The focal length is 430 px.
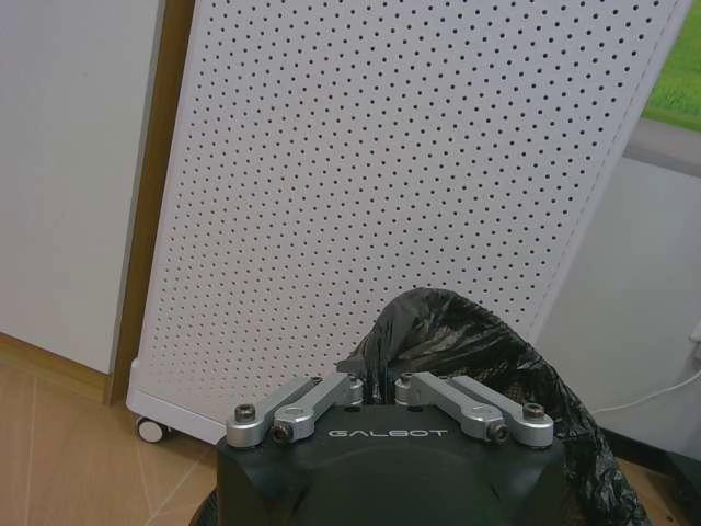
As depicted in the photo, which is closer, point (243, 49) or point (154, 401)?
point (243, 49)

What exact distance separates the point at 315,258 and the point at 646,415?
1.00 m

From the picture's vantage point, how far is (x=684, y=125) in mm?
914

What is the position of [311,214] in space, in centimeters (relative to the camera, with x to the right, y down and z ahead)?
(-5.4, -7.3, 56.8)

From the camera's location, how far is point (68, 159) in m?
0.65

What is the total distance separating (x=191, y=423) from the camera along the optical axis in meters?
0.69

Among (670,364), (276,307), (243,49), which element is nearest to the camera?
(243,49)

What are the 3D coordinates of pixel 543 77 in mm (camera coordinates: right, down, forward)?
(214, -215, 480)

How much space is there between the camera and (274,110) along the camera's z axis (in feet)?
1.79

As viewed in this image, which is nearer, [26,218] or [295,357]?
[295,357]

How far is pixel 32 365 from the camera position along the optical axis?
2.613 feet

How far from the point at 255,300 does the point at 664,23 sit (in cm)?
57.7

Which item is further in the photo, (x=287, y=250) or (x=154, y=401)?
(x=154, y=401)

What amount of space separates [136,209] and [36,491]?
41.5 cm

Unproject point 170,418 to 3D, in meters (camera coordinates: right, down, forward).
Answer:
(-0.293, 0.238, 0.692)

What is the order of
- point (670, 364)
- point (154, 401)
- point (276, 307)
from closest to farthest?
1. point (276, 307)
2. point (154, 401)
3. point (670, 364)

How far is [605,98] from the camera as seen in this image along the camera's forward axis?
47.3 centimetres

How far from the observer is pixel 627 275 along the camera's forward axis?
1008 millimetres

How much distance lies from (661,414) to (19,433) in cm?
134.9

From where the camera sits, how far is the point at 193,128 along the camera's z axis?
57.2 cm

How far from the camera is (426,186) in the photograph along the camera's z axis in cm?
53.2

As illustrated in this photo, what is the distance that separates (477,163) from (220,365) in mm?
460

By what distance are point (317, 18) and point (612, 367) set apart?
103.4cm
